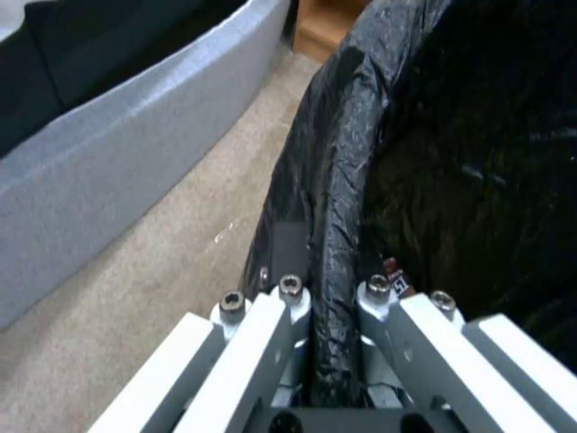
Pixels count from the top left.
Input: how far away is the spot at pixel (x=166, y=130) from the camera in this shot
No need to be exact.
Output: 50 centimetres
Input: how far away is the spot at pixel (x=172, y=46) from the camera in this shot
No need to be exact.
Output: 47 centimetres
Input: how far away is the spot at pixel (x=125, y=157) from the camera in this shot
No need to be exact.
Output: 45 centimetres
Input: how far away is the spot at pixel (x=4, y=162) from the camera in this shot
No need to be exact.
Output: 33 centimetres
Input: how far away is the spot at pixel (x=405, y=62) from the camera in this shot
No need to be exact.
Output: 13 centimetres
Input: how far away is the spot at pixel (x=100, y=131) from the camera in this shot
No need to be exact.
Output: 40 centimetres
